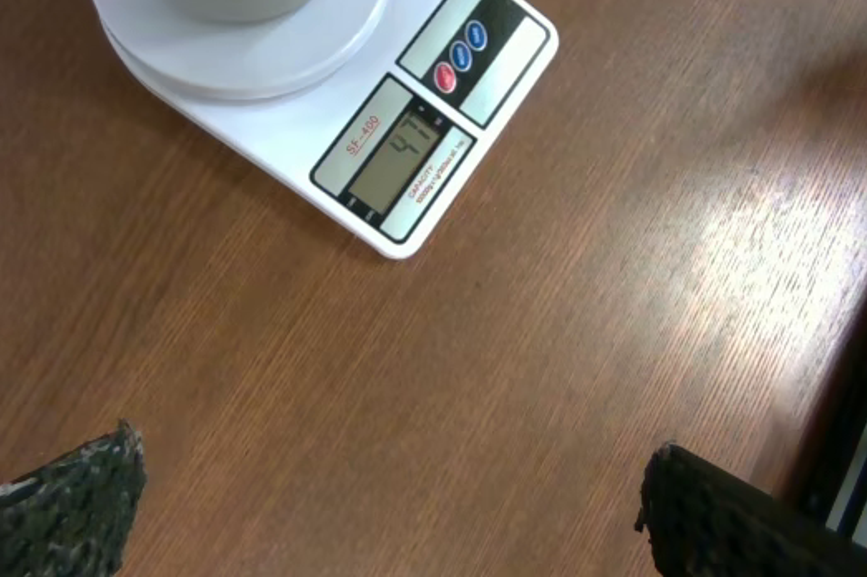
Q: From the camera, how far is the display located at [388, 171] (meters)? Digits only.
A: 0.262
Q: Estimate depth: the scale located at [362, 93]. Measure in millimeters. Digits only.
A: 263
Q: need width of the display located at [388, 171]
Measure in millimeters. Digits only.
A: 21
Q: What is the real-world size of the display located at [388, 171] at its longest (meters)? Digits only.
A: 0.050
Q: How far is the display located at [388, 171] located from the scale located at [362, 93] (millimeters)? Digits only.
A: 41
